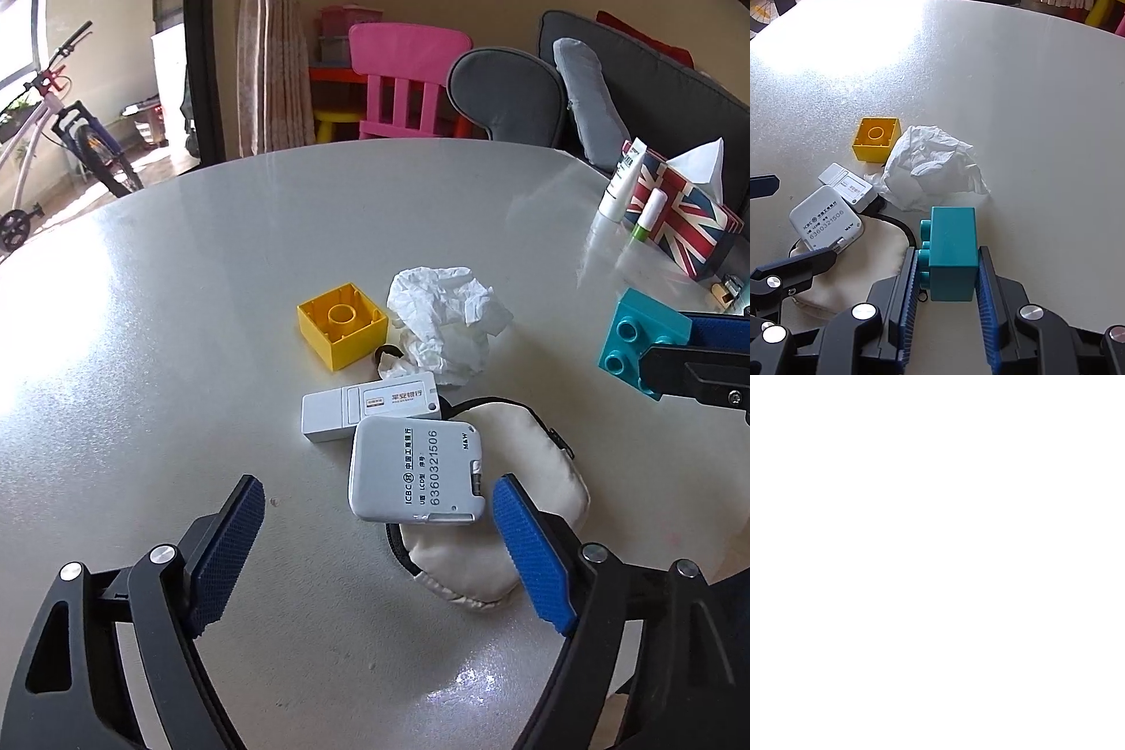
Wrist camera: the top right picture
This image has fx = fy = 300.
Q: need width of the teal block @ (x=952, y=252)
A: 20 mm.
Q: longest dimension the teal block @ (x=952, y=252)
Options: 26 mm | 107 mm | 41 mm | 66 mm
A: 41 mm
Q: How far away does the teal block @ (x=952, y=252) sit from the point where this was shot?
Options: 78 mm | 111 mm | 54 mm | 160 mm
A: 111 mm
